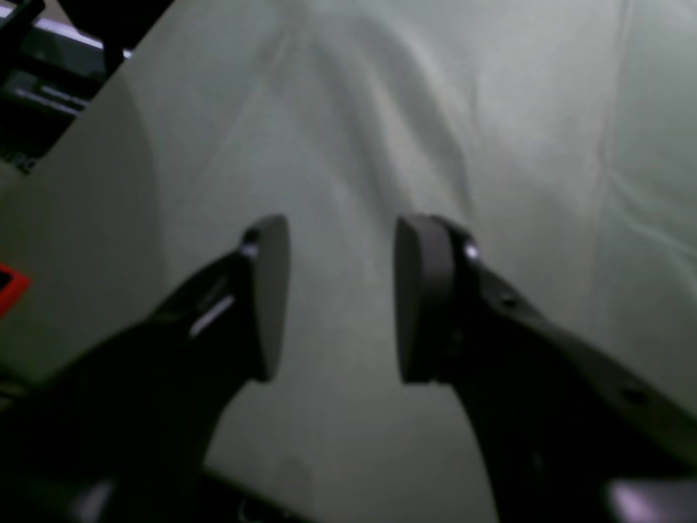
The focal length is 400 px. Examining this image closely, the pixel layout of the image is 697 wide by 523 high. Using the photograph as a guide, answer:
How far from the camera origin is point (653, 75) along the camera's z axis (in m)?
0.294

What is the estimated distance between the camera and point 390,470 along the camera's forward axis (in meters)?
0.190

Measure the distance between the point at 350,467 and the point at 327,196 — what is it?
0.508ft

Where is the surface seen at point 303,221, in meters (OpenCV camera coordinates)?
(-0.028, -0.025, 0.244)

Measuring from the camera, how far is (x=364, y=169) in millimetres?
260

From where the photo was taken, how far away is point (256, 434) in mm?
196

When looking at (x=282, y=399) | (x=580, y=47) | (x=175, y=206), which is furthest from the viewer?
(x=580, y=47)

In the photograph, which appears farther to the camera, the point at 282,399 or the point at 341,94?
the point at 341,94

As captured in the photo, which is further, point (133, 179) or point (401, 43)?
point (401, 43)

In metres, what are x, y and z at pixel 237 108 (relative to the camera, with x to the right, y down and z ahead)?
(-0.079, -0.109, 0.281)

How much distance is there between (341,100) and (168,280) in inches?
6.70

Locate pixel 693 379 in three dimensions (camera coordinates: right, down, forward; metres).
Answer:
(0.182, 0.062, 0.206)

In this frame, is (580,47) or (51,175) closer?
(51,175)

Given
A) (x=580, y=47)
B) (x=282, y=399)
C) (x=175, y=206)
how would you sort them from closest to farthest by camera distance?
(x=282, y=399) < (x=175, y=206) < (x=580, y=47)

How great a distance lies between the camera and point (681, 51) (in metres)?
0.305

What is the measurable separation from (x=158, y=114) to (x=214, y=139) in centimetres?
4.8

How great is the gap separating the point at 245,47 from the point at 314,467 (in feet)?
0.976

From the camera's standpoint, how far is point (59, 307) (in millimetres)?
221

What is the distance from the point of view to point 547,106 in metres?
0.282

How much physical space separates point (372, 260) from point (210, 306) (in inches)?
6.26

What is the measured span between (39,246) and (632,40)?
0.448 metres

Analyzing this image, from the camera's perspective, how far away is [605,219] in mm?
244

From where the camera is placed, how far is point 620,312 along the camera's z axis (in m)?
0.220
